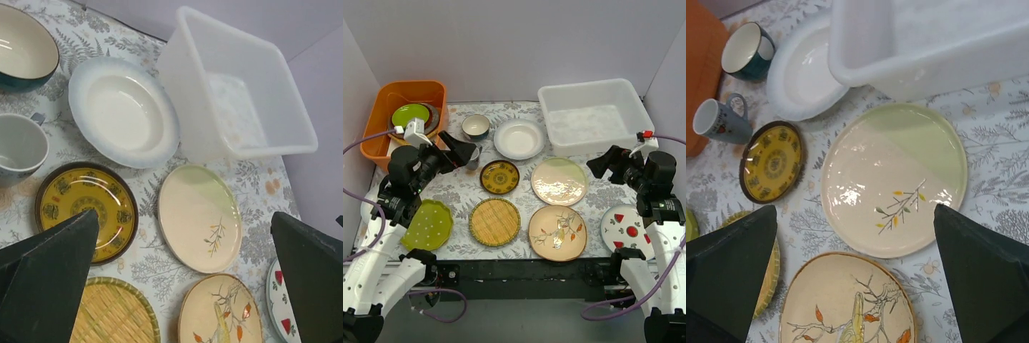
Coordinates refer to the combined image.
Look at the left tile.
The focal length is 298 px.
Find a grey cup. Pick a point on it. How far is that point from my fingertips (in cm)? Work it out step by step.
Where the fingertips would meet: at (184, 217), depth ≈ 14.9 cm
Grey cup: at (11, 146), depth ≈ 35.0 cm
Ahead = object depth − fingertip depth = 35.0 − 14.9 = 20.1 cm
Right of the fingertips ≈ -20.7 cm
Down from the fingertips ≈ -6.0 cm
Total distance = √(ahead² + right² + down²) = √(20.1² + (-20.7)² + (-6.0)²) = 29.5 cm
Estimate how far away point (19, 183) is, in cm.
38.4
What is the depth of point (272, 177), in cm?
79.6
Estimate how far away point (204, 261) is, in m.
0.532
